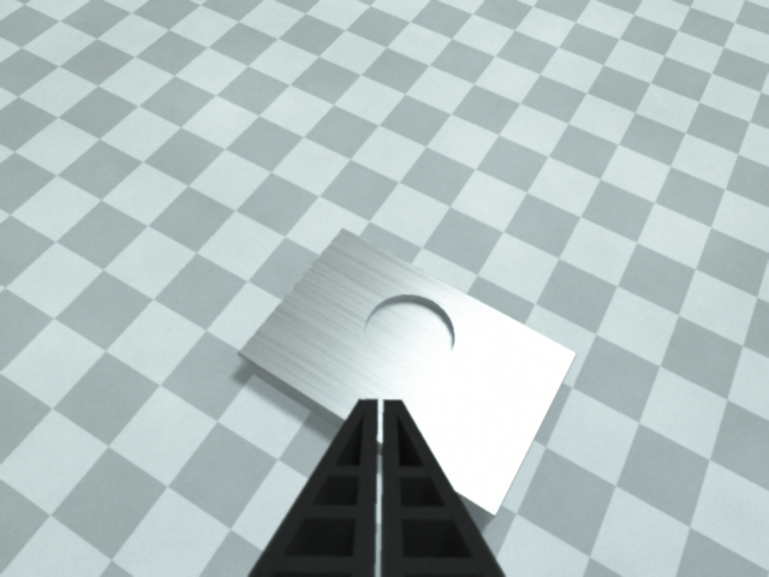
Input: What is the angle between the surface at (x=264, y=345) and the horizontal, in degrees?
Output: about 0°
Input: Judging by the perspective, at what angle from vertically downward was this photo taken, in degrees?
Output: about 31°
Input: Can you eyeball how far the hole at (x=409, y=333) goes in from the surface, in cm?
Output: about 0.4 centimetres
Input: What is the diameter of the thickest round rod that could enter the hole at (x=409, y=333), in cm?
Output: about 2.6 centimetres
